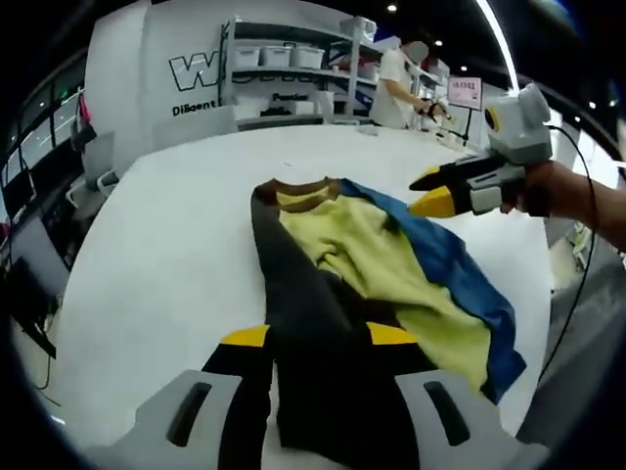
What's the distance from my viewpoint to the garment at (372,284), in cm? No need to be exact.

16 centimeters or so.

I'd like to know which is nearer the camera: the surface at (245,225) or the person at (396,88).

The surface at (245,225) is closer to the camera.

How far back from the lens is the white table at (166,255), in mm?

209 millimeters.

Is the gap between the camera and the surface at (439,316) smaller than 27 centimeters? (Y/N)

Y

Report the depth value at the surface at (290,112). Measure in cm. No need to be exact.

That's 197 centimeters.

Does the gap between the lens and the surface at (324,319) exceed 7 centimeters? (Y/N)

Y

